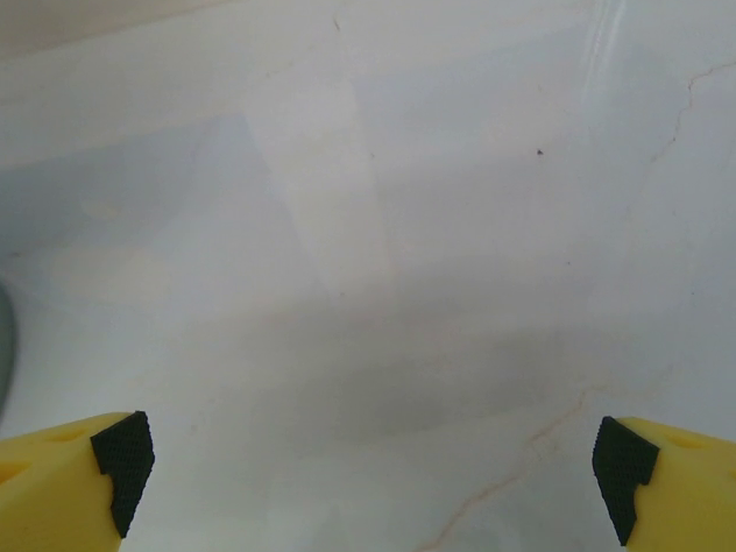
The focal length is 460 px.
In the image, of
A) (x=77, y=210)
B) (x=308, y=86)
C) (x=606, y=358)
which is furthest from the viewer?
(x=308, y=86)

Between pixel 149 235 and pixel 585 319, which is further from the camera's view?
pixel 149 235

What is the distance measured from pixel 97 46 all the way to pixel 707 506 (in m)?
0.465

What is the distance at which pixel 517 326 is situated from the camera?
0.183 m

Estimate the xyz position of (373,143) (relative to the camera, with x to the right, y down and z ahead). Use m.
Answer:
(0.003, -0.073, 0.254)

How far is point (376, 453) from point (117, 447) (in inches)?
3.99

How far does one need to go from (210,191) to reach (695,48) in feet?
0.923

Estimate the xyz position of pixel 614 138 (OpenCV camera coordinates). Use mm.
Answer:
(123, -69, 227)

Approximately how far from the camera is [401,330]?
7.51 inches

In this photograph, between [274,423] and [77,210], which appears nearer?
[274,423]

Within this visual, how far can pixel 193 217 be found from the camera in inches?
9.70

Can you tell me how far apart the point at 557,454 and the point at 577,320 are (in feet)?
0.173

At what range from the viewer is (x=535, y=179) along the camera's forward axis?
8.71 inches

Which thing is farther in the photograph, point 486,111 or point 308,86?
point 308,86

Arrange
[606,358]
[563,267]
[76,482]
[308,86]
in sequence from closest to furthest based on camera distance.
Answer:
[76,482] < [606,358] < [563,267] < [308,86]

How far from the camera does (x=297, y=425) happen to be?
0.176m

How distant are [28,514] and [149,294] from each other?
17.2cm

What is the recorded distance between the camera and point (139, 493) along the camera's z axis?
9.2 cm

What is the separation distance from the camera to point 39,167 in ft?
0.966

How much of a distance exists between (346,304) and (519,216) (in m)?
0.090

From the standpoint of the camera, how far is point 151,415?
7.42 inches

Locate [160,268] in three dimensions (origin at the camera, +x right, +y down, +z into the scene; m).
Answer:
(-0.105, -0.004, 0.231)

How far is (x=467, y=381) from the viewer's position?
0.174 m
